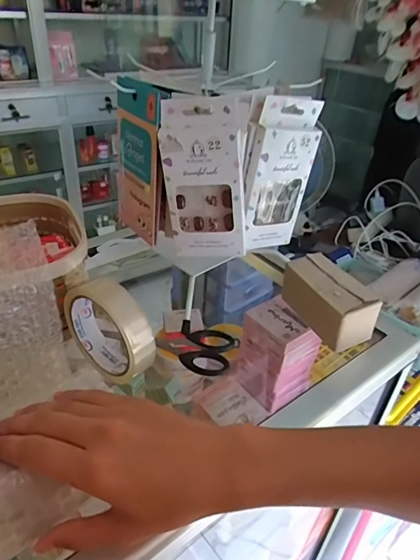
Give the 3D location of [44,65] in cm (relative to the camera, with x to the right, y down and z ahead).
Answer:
(-62.9, -81.8, 162.5)

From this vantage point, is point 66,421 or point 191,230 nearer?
point 66,421

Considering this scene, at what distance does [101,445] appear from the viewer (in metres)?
0.242

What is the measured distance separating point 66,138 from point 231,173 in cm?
148.7

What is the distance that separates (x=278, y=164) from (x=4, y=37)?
1.842m

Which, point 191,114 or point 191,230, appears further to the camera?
point 191,230

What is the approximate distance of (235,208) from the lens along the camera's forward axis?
385mm

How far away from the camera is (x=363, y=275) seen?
2.985ft

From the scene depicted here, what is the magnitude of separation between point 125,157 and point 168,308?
0.283 metres

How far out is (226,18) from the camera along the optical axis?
2090 millimetres

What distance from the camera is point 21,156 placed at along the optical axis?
5.732 ft

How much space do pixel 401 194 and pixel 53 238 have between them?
0.979 meters

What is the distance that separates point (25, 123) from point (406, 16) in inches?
49.93

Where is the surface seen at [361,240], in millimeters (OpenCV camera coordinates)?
(396, -102, 1111)

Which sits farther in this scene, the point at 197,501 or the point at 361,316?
the point at 361,316

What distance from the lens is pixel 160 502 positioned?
24.4 centimetres

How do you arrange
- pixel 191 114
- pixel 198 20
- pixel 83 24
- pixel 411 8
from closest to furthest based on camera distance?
pixel 191 114
pixel 411 8
pixel 83 24
pixel 198 20

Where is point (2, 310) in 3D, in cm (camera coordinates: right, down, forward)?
(-16.7, 2.5, 34.5)

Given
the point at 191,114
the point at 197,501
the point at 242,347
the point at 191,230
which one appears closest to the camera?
the point at 197,501

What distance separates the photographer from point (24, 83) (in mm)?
1670

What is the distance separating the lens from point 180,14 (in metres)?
2.107

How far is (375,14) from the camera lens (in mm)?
1065

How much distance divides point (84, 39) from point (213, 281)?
5.368 ft
